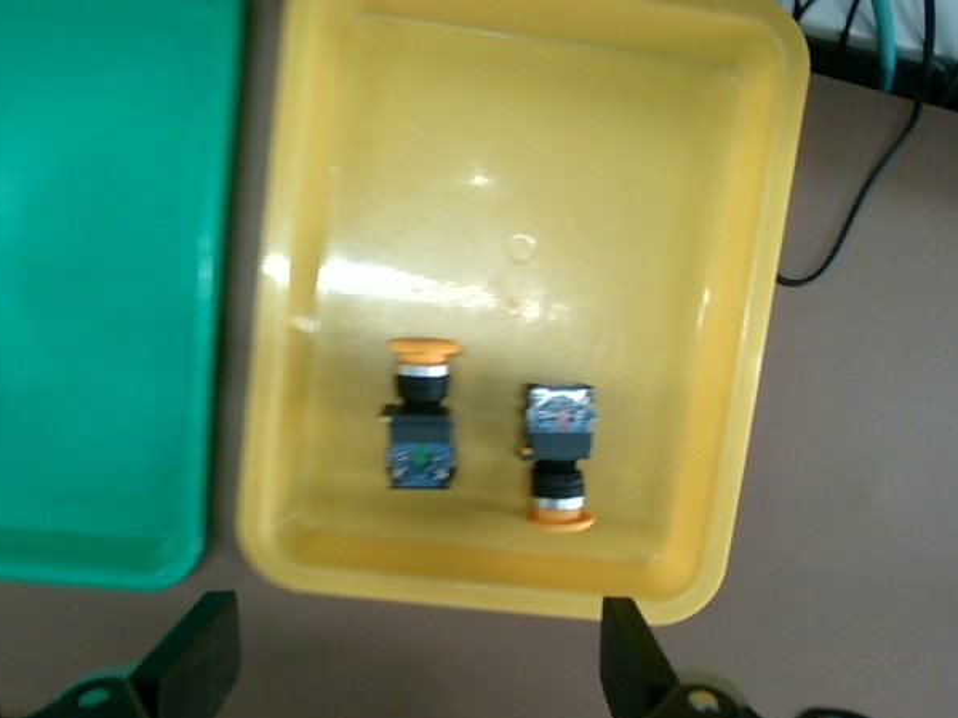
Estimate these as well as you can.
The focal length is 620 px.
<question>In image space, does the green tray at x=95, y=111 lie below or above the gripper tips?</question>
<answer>above</answer>
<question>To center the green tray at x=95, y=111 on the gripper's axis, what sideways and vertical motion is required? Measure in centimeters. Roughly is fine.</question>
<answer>19 cm left, 19 cm up</answer>
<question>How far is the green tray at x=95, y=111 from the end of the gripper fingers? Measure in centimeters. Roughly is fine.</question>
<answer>32 cm</answer>
